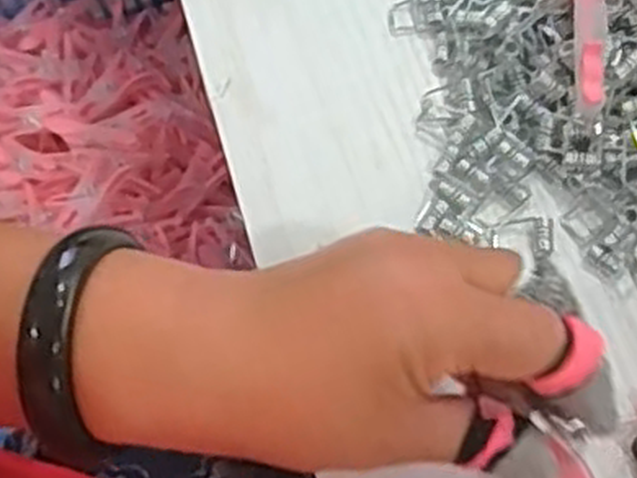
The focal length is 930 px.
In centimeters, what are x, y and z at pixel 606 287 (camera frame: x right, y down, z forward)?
(10.8, 1.8, 34.1)

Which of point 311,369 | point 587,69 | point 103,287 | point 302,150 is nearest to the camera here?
point 311,369

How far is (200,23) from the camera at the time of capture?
0.396 metres

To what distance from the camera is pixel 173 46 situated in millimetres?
987

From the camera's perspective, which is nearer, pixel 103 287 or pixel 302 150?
pixel 103 287

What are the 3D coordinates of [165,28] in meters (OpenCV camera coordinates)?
(-0.162, -0.225, 1.001)

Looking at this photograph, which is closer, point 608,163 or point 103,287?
point 103,287

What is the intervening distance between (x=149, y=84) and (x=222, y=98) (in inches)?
19.86

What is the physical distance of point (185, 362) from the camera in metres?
0.263

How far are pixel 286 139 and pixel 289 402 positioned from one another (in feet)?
0.473

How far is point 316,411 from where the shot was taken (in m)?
0.257

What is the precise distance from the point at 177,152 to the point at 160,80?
97 mm

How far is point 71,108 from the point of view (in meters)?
0.841

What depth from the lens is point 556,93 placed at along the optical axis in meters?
0.353

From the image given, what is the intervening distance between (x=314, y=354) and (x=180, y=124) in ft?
2.013

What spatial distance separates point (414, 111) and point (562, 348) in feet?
0.492

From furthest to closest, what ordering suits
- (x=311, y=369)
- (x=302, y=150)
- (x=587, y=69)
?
(x=302, y=150) → (x=587, y=69) → (x=311, y=369)

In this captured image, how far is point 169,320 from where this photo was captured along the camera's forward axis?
27.2 cm

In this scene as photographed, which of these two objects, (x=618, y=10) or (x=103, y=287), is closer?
(x=103, y=287)

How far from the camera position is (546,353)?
250mm

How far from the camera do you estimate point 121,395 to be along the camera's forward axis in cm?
26.9

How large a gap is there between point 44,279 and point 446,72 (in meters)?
0.179

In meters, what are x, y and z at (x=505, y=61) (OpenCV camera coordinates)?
(0.074, -0.070, 0.361)
